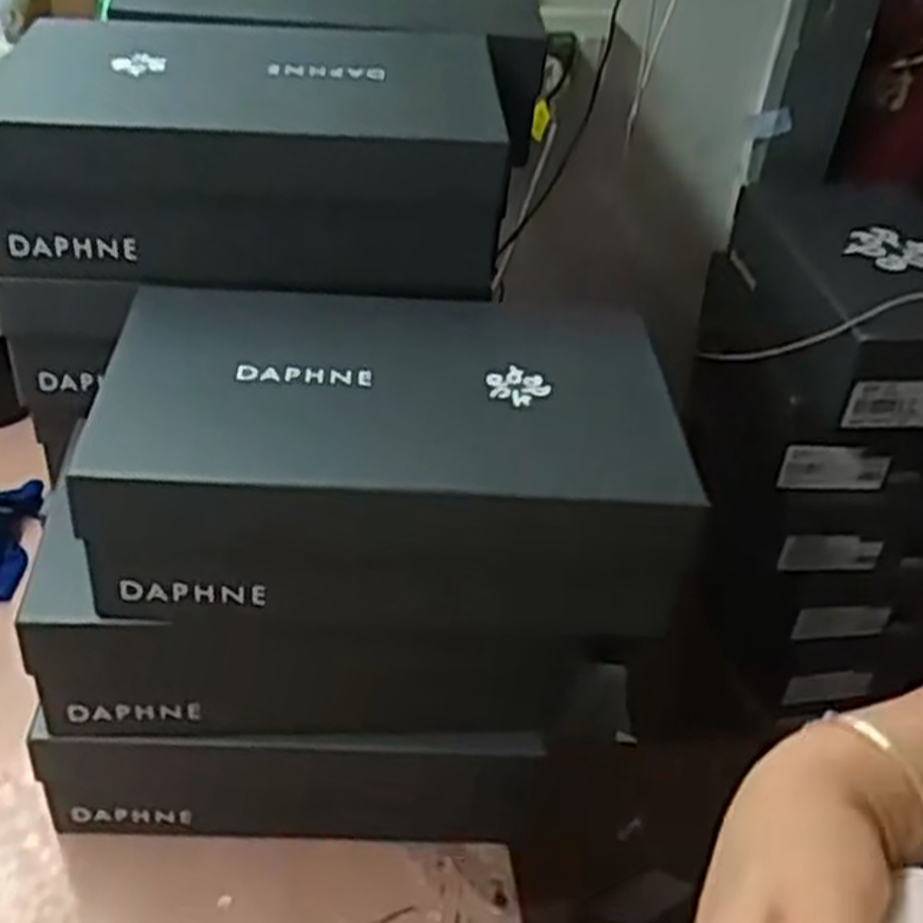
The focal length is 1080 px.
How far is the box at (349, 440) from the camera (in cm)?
59.1
